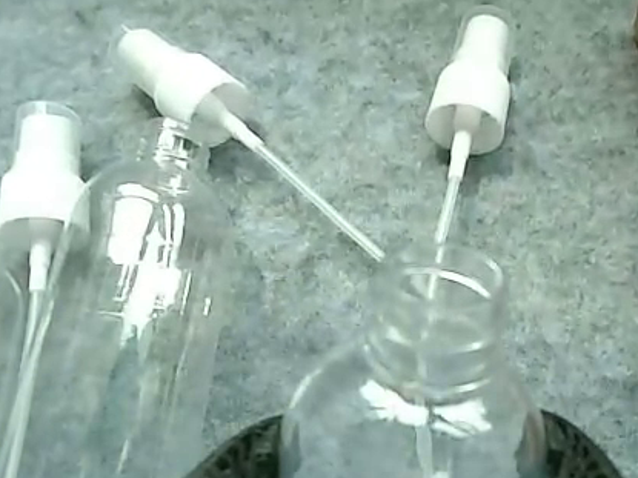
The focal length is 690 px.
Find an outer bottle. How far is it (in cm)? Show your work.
Position in the image: (137, 306)
Opposite edges: (42, 319), (212, 363)
Apparent size = sqrt((212 - 42)^2 + (363 - 319)^2) = 176 px
Actual size ≈ 5.0 cm
Distance = focal length * actual size / apparent size = 690 * 5.0 / 176 = 19.6 cm
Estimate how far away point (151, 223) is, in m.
0.172
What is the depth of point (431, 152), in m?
0.210
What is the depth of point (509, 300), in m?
0.191
